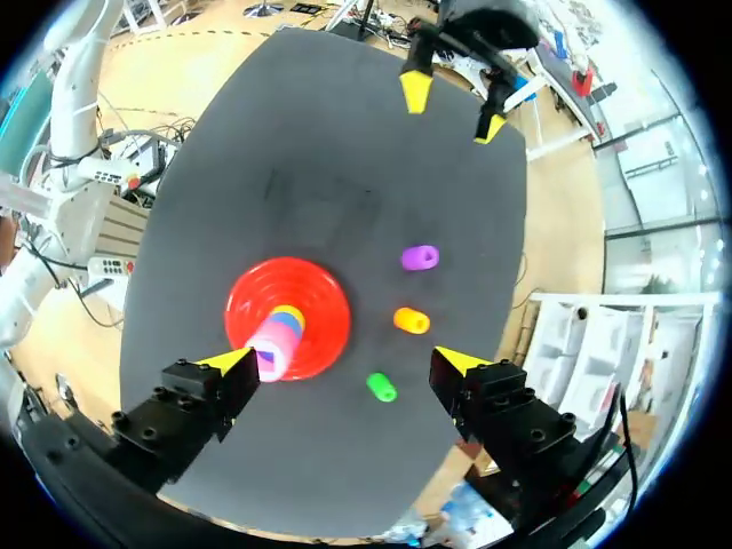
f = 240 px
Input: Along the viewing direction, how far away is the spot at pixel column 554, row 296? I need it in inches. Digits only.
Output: 46.6
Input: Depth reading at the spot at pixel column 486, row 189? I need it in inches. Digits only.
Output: 15.4
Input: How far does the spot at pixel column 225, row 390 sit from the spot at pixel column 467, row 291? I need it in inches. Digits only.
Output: 15.4
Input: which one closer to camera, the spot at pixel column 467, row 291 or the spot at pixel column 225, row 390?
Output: spot at pixel column 225, row 390
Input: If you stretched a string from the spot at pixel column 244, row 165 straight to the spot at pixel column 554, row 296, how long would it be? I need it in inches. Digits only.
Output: 69.4
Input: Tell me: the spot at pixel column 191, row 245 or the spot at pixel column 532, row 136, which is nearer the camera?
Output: spot at pixel column 191, row 245
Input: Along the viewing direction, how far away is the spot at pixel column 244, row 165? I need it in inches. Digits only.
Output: 12.5
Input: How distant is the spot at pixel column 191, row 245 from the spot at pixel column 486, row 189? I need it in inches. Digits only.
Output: 20.1
